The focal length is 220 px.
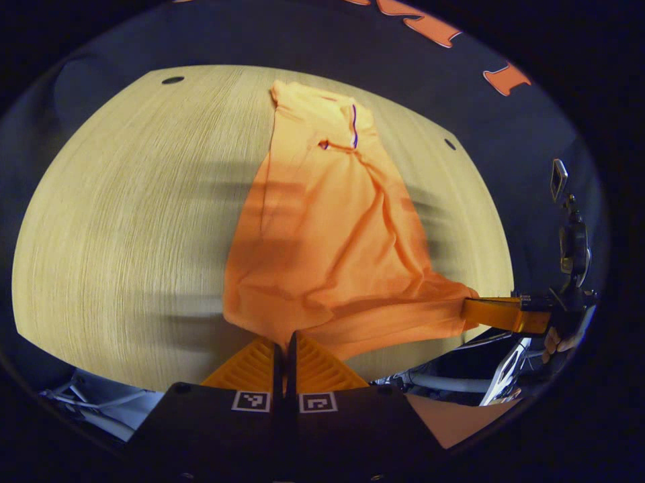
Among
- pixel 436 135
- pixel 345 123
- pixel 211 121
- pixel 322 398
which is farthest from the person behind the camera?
pixel 436 135

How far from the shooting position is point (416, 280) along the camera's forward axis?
10.50 inches

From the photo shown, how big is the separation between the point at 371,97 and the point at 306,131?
1.234ft

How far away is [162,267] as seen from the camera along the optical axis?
17.1 cm

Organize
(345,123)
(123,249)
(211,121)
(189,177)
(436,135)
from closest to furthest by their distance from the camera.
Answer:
(123,249)
(189,177)
(211,121)
(345,123)
(436,135)

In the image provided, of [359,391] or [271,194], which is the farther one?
[271,194]

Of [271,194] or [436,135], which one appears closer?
[271,194]

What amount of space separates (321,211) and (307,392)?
218 mm

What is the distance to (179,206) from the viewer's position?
0.201 metres

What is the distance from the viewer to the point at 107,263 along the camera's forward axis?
142 millimetres

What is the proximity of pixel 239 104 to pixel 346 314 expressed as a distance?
0.426m

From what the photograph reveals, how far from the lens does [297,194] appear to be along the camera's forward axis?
0.854 feet

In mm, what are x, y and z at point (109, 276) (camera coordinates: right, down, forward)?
(-221, 42, 139)

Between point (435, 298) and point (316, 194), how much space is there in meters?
0.223

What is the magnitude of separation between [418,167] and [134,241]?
50.8cm

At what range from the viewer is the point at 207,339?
165 mm

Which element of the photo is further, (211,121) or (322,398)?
(211,121)

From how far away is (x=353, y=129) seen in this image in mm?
351

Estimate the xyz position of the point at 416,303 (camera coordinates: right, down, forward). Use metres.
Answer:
(0.114, 0.081, 0.230)

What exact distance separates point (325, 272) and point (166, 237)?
0.585ft

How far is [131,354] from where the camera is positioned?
122mm

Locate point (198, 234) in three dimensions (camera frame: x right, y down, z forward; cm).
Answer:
(-12.9, -0.9, 19.9)

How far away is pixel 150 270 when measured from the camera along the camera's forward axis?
0.164m
